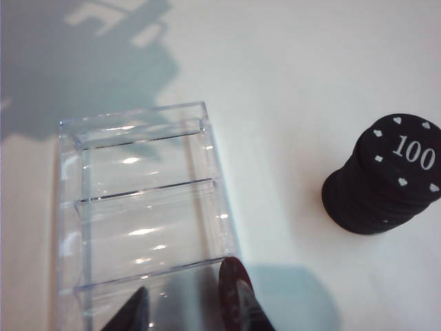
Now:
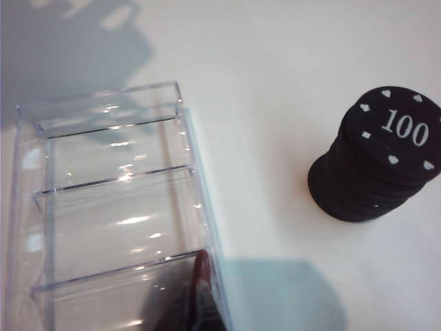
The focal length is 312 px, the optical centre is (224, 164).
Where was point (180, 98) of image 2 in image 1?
[205, 115]
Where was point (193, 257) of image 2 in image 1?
[217, 263]
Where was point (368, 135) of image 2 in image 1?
[380, 159]
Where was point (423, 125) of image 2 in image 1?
[430, 151]
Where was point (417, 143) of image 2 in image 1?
[425, 167]
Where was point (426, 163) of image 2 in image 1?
[432, 185]
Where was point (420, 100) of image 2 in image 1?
[428, 127]
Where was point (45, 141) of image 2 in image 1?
[81, 153]
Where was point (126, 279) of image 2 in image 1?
[156, 281]
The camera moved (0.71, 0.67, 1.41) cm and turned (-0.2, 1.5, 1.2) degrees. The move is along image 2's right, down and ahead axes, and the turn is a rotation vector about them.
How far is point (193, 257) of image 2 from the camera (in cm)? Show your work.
In image 1: (217, 263)
Lens distortion: small
Corrected for the turn = (217, 263) rotated by (0.2, -1.5, -1.2) degrees = (211, 262)
Disparity in x = 211 - 193 = 18 px
Pixels from centre = 211 - 224 = -13 px
Depth = (focal length * move right - pixels from centre * move ahead) / disparity = (312 * 0.71 - (-13) * 1.41) / 18 = (221.52 - (-18.33)) / 18 = 239.85 / 18 = 13.3 cm
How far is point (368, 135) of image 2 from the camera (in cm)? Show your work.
In image 1: (380, 159)
Lens distortion: small
Corrected for the turn = (380, 159) rotated by (0.2, -1.5, -1.2) degrees = (370, 155)
Disparity in y = 155 - 135 = 20 px
Pixels from centre = 155 - 164 = -9 px
Depth = (focal length * move down - pixels from centre * move ahead) / disparity = (312 * 0.67 - (-9) * 1.41) / 20 = (209.04 - (-12.69)) / 20 = 221.73 / 20 = 11.1 cm
